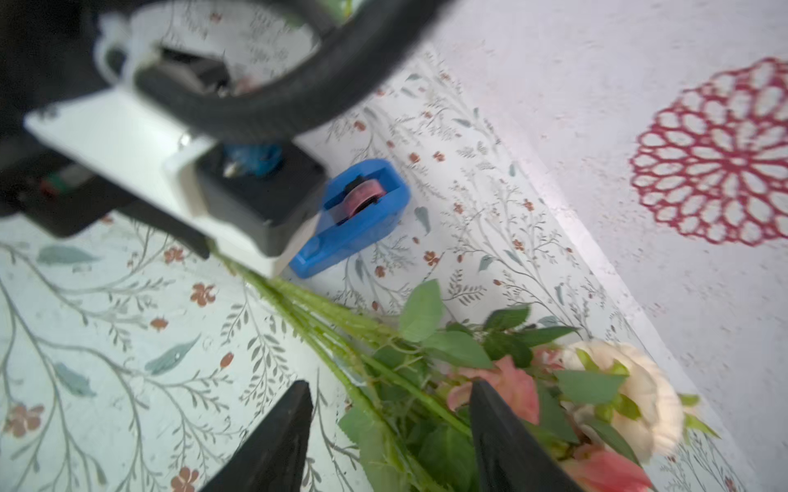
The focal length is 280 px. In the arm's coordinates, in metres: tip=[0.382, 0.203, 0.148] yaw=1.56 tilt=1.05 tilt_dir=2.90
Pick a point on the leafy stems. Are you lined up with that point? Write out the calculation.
Leafy stems: pixel (384, 409)
Where the gripper would land if it went straight down: (324, 407)
Offset right in the picture: about 0.031 m
Offset up in the picture: about -0.002 m
Picture right, in the arm's axes = (cos(yaw), sin(yaw)) = (cos(1.56), sin(1.56)) = (0.011, 1.000)
Picture up, in the arm's axes = (-sin(yaw), cos(yaw)) = (-1.000, 0.011)
Move = offset right * picture right + offset up * picture up = 0.031 * (0.011, 1.000) + (-0.002) * (-1.000, 0.011) = (0.002, 0.031) m
New position = tip + move = (0.382, 0.203) + (0.002, 0.031) = (0.384, 0.234) m
Length of the move = sqrt(0.002^2 + 0.031^2) = 0.031 m
Lined up (within 0.02 m)? 0.031 >= 0.02, so no
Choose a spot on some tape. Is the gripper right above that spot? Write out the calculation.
Tape: pixel (359, 217)
Where the gripper would land if it went straight down: (324, 407)
Offset right in the picture: about 0.004 m
Offset up in the picture: about 0.129 m
Picture right, in the arm's axes = (cos(yaw), sin(yaw)) = (cos(1.56), sin(1.56)) = (0.011, 1.000)
Picture up, in the arm's axes = (-sin(yaw), cos(yaw)) = (-1.000, 0.011)
Move = offset right * picture right + offset up * picture up = 0.004 * (0.011, 1.000) + 0.129 * (-1.000, 0.011) = (-0.129, 0.005) m
New position = tip + move = (0.382, 0.203) + (-0.129, 0.005) = (0.253, 0.208) m
Length of the move = sqrt((-0.129)^2 + 0.005^2) = 0.129 m
Lined up (within 0.02 m)? 0.129 >= 0.02, so no
